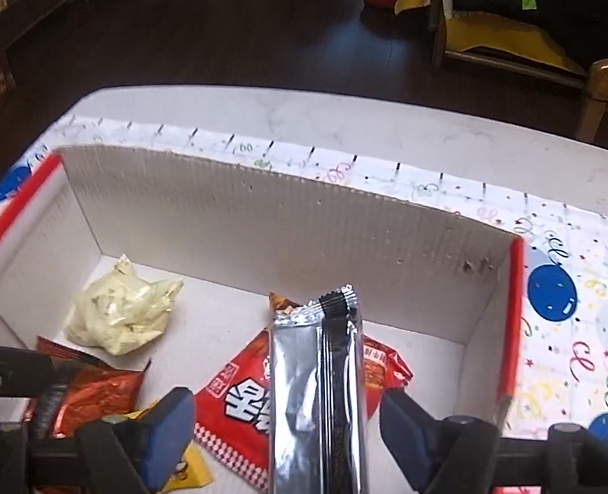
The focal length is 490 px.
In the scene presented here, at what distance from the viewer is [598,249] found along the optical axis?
35.9 centimetres

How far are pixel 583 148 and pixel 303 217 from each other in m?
0.351

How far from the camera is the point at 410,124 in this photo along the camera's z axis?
1.515ft

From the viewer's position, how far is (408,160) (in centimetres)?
42.7

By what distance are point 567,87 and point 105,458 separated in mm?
2168

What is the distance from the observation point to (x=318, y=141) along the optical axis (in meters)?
0.444

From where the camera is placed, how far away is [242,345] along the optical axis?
1.017 feet

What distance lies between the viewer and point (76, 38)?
228.9 cm

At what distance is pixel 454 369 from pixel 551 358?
0.242 ft

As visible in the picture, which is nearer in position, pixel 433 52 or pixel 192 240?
pixel 192 240

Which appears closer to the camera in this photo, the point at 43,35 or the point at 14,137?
the point at 14,137

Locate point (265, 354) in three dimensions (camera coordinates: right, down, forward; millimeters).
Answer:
(-21, 60, 269)

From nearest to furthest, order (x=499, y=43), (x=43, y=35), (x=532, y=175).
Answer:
(x=532, y=175) → (x=499, y=43) → (x=43, y=35)

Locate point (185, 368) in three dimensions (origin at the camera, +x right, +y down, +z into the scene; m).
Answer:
(-0.076, 0.077, 0.300)

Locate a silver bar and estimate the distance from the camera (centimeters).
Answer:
(316, 416), 23.0 centimeters

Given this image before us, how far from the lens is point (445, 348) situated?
0.997 ft

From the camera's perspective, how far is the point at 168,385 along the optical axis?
0.959 feet

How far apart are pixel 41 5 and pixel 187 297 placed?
263.5cm
